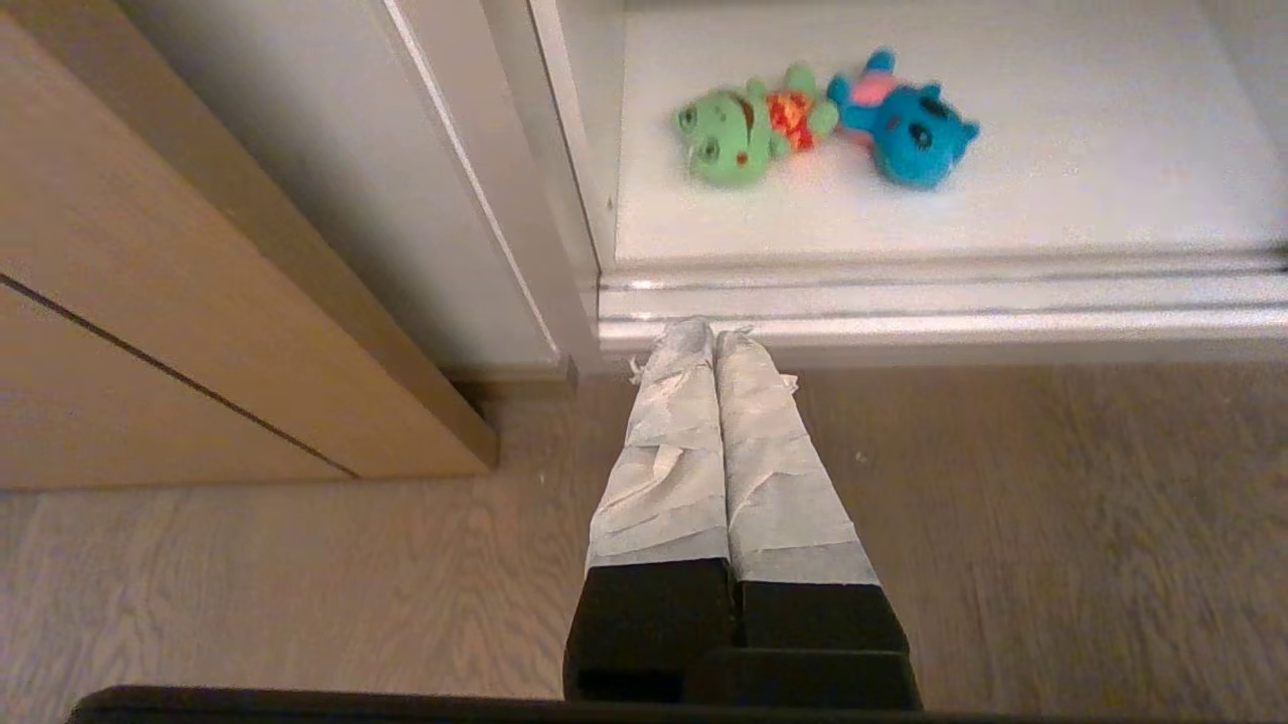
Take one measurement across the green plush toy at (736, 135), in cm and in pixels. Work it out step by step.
Actual size ~ 18.1 cm
Endpoints: (690, 158), (821, 93)
Apparent size = sqrt((821 - 690)**2 + (158 - 93)**2) = 146 px
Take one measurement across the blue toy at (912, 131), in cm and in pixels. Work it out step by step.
Actual size ~ 15.7 cm
Endpoints: (859, 76), (950, 170)
Apparent size = sqrt((950 - 859)**2 + (170 - 76)**2) = 131 px
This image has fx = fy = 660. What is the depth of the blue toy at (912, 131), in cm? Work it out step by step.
Distance = focal length * actual size / apparent size = 660 * 15.7 / 131 = 79.1 cm
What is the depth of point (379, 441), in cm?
63.1
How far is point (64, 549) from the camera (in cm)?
76.9
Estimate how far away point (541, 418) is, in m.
0.783
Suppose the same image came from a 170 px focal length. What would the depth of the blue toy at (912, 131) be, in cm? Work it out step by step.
Distance = focal length * actual size / apparent size = 170 * 15.7 / 131 = 20.4 cm
